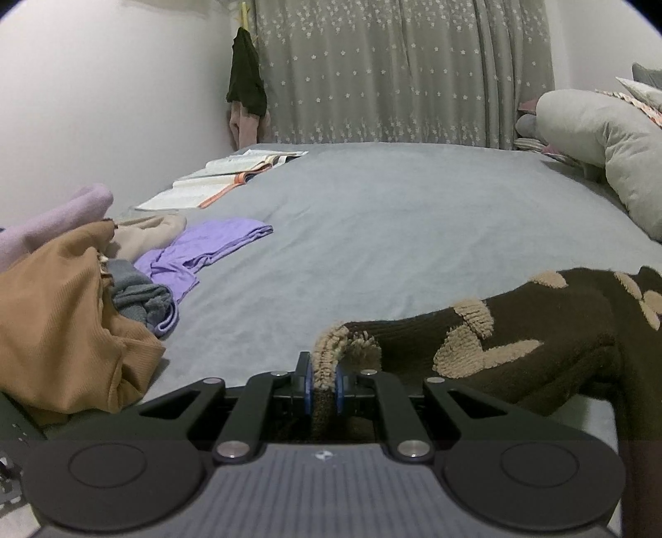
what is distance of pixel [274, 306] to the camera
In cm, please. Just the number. 31.6
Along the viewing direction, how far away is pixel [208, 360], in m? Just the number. 0.257
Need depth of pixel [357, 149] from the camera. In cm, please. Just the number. 116.7
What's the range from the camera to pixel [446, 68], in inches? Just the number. 67.4
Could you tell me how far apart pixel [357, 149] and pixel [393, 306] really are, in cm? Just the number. 104.5
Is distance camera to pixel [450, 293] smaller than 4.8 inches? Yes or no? No
